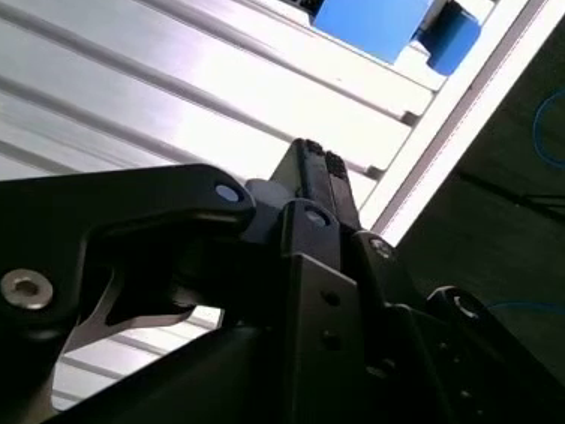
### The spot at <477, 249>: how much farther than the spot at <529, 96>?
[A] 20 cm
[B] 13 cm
A

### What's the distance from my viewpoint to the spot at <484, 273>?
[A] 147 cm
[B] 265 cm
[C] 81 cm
A

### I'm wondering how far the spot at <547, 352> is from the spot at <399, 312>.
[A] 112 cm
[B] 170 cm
B

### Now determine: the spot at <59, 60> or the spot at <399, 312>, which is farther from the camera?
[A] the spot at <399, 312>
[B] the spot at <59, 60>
B

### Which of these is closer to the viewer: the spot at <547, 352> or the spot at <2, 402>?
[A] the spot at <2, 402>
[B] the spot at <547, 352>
A

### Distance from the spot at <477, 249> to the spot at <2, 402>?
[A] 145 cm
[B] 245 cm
A

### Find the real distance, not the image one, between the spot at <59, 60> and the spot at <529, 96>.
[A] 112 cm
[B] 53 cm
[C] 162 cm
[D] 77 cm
A

